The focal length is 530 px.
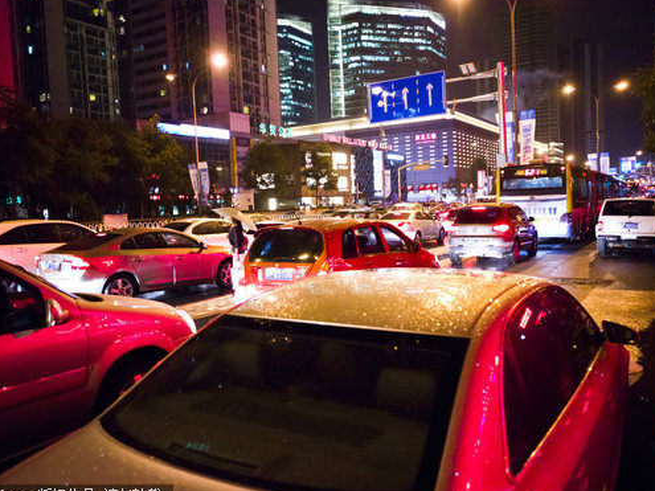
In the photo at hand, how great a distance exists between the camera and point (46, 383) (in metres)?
3.66

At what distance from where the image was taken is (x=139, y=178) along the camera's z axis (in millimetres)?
42108

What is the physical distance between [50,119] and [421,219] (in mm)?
25187

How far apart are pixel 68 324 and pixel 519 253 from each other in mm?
14418

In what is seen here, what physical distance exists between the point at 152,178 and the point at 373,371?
148 ft

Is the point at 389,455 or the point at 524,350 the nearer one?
the point at 389,455

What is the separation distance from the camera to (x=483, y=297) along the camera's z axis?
238cm

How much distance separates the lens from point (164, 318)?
4.67 m

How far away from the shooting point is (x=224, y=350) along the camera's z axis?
2411 millimetres

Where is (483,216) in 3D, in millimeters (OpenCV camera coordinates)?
(4557, -851, 15332)

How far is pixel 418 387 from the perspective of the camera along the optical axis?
1.92 metres

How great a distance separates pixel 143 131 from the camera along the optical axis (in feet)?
147

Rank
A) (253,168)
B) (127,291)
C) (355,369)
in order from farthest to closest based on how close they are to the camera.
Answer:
(253,168)
(127,291)
(355,369)

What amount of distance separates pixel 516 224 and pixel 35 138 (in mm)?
25530

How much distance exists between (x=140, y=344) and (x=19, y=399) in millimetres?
985

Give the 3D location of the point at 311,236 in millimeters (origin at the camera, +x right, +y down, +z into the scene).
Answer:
(-220, -130, 7344)

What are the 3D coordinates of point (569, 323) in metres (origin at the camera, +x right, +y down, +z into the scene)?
(1.40, 0.45, 3.04)

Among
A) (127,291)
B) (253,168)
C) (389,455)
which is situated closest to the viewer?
(389,455)

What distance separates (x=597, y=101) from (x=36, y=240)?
4181 centimetres

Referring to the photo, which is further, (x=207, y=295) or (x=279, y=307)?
(x=207, y=295)

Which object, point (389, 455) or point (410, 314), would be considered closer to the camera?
point (389, 455)

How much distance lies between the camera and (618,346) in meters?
3.64

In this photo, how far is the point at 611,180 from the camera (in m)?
34.0
